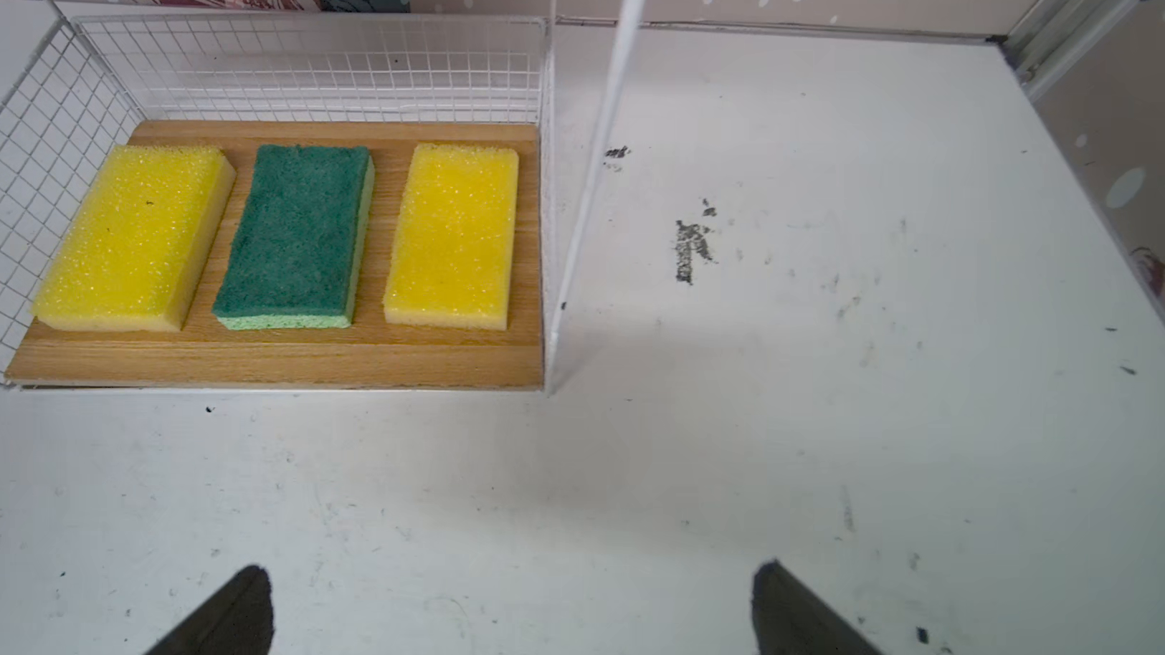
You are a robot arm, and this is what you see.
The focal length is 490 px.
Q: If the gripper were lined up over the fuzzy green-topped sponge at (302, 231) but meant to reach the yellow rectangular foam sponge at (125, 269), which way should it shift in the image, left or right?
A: left
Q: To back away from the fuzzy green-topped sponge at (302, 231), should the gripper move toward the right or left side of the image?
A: right
